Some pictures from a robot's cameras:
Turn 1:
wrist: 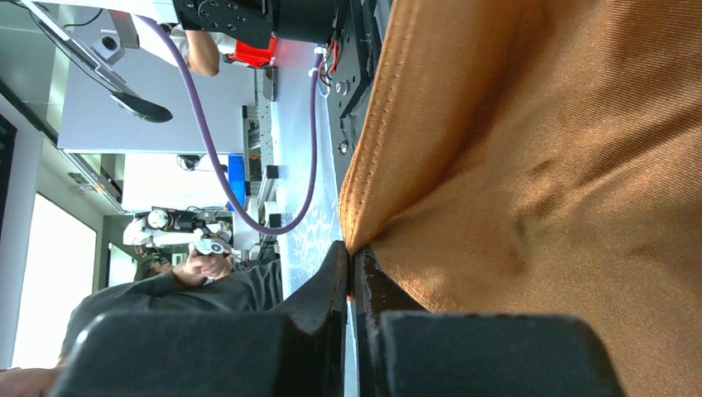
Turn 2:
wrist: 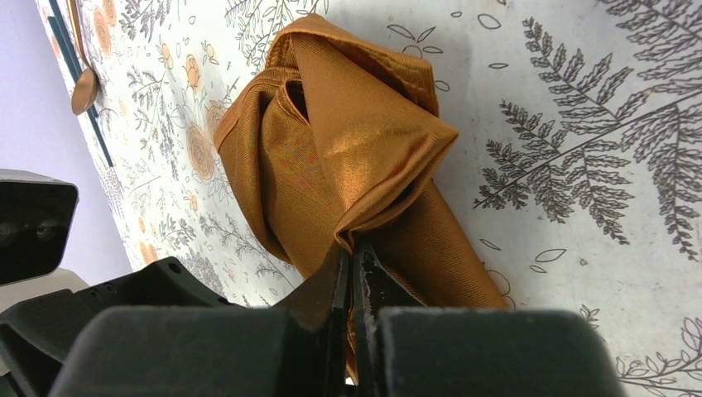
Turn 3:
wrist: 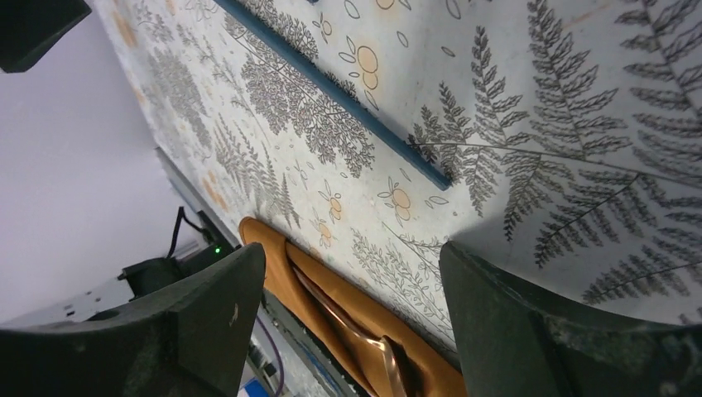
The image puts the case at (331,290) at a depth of 25.4cm.
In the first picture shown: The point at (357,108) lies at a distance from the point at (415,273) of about 20.4cm.
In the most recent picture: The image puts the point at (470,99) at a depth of 10.9cm.
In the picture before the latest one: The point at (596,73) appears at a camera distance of 8.4cm.
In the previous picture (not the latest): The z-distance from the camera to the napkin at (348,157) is 12.0cm.
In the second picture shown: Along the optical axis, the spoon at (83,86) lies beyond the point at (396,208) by 25.3cm.
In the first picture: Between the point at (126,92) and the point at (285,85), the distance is 29.5cm.
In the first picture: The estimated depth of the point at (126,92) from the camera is 66.1cm.
